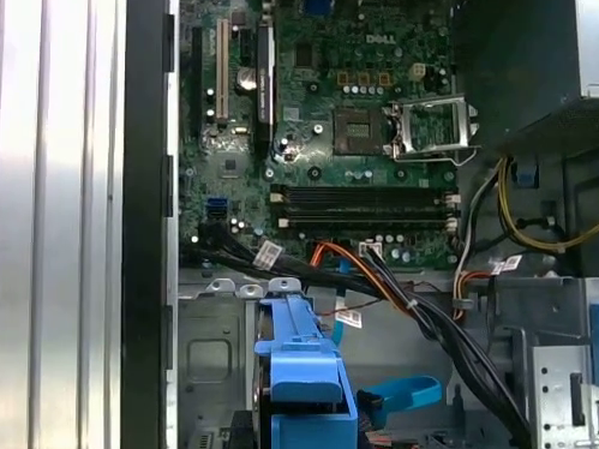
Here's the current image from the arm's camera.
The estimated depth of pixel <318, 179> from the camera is 41 cm.
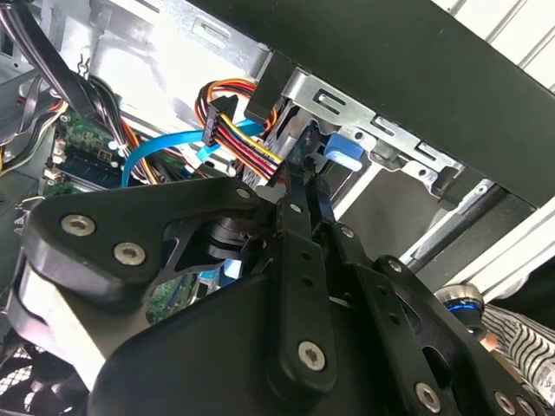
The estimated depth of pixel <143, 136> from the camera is 31 cm.
